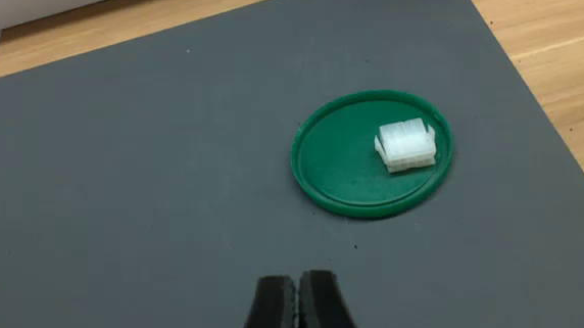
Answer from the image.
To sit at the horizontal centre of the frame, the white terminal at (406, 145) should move left.
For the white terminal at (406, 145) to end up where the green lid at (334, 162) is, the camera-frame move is 35mm left, 9mm down and 18mm forward.
